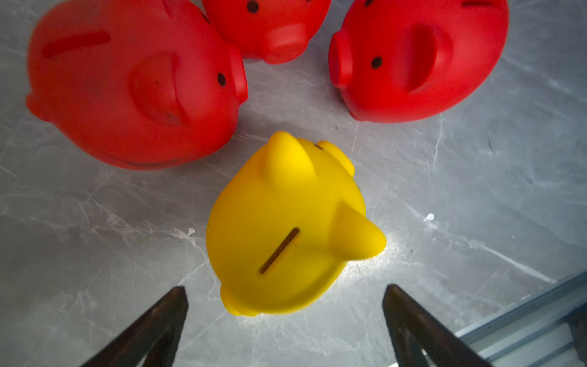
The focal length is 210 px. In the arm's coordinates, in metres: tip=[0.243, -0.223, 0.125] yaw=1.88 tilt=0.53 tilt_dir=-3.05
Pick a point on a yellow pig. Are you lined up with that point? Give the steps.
Yellow pig: pixel (279, 229)
Where the gripper would land: (283, 279)
Gap right in the image ≈ -0.002 m
Gap up in the image ≈ 0.027 m
Image right, in the arm's axes = (cos(yaw), sin(yaw)) = (cos(1.88), sin(1.88)) = (-0.304, 0.953)
Image up, in the arm's axes = (-sin(yaw), cos(yaw)) = (-0.953, -0.304)
Move = gap right × image right + gap up × image up = -0.002 × (-0.304, 0.953) + 0.027 × (-0.953, -0.304) = (-0.025, -0.010) m
Goal = tip + move = (0.243, -0.223) + (-0.025, -0.010) = (0.218, -0.233) m
Distance to move = √((-0.025)² + (-0.010)²) = 0.027 m
Lined up (within 0.02 m)? 0.027 ≥ 0.02, so no
